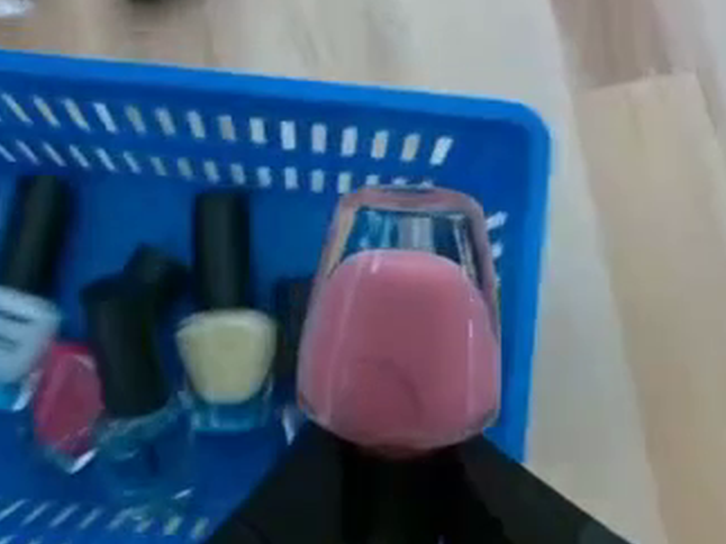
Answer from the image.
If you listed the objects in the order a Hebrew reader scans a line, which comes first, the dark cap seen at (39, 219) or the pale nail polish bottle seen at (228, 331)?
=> The pale nail polish bottle.
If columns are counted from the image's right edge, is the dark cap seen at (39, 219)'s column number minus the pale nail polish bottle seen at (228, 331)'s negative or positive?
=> Positive.
